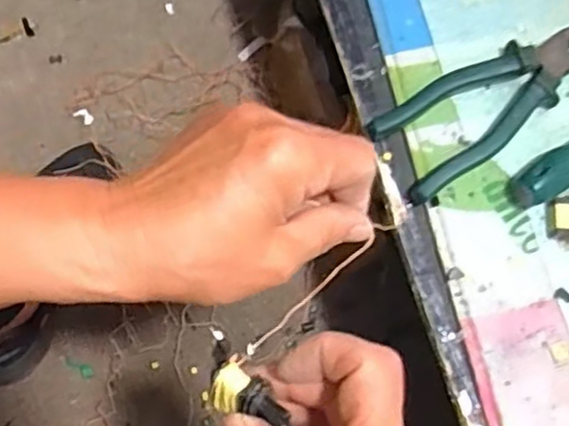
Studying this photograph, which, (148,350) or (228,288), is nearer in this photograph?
(228,288)

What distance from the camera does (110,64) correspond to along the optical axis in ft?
2.698

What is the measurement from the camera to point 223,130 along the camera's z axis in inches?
11.30

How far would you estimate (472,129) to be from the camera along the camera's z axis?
532 mm

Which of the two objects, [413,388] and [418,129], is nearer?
[418,129]

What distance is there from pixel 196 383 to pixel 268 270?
1.616 feet

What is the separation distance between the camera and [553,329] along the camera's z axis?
49.3 cm

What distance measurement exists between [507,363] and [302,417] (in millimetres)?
242

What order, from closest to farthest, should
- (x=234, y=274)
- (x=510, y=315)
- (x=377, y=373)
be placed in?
(x=377, y=373)
(x=234, y=274)
(x=510, y=315)

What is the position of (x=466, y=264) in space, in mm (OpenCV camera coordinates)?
(130, 37, 506)

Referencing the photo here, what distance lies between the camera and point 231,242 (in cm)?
27.7

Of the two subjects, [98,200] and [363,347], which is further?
[98,200]

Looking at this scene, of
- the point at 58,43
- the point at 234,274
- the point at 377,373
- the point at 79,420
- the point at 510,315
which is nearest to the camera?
the point at 377,373

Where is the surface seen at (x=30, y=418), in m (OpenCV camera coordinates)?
(-0.261, 0.211, 0.732)

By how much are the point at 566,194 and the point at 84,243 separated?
1.189 ft

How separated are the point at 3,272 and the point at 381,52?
1.185ft

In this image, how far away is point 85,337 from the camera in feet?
2.454

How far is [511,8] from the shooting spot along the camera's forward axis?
21.78 inches

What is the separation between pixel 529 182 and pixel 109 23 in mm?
551

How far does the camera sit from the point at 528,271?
0.503 m

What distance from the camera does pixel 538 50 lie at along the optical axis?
0.535 meters

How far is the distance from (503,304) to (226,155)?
295 mm

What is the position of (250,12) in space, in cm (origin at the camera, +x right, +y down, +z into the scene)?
(-3.9, -23.0, 82.0)
